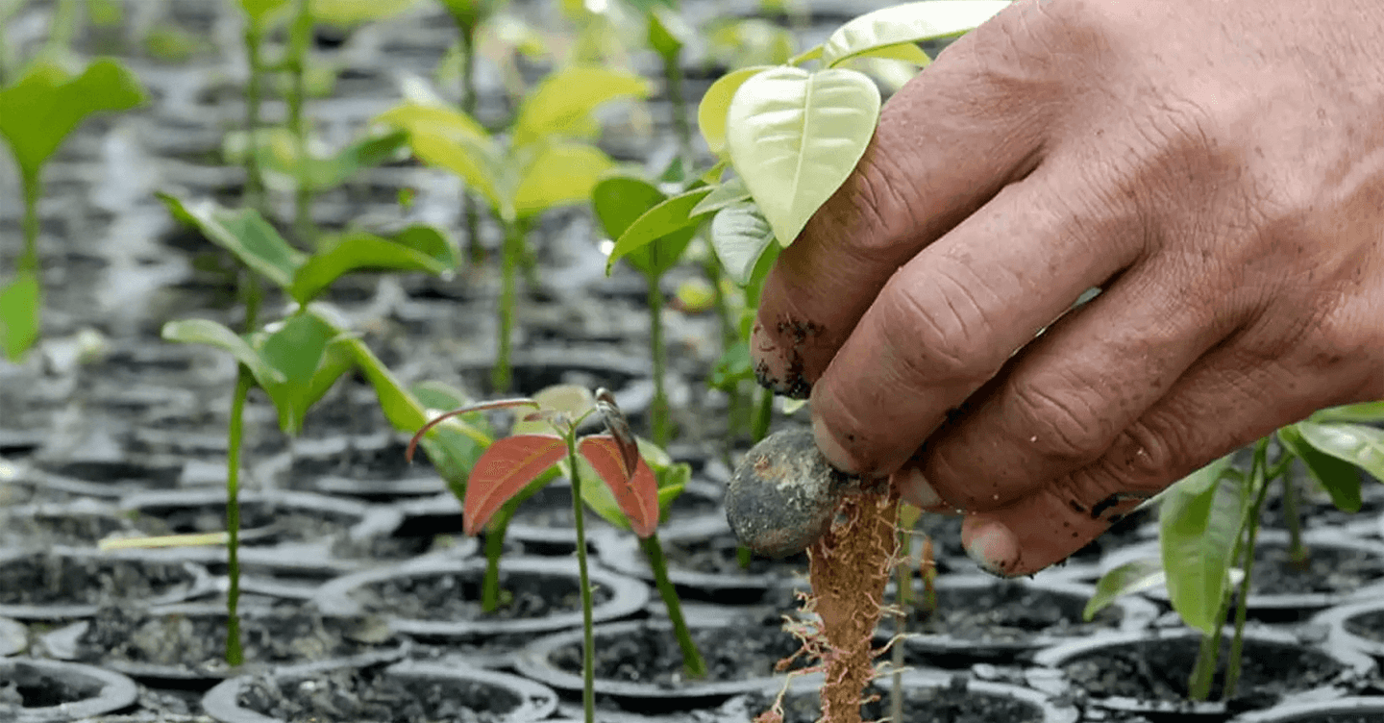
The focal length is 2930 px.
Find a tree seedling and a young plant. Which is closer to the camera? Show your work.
Tree seedling: at (521, 165), depth: about 87.4 cm
Young plant: at (547, 453), depth: about 63.0 cm
Compare the depths: 63.0 < 87.4
Closer: young plant
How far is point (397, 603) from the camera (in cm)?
77.5
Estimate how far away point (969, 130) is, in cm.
55.4
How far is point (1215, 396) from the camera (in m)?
0.567
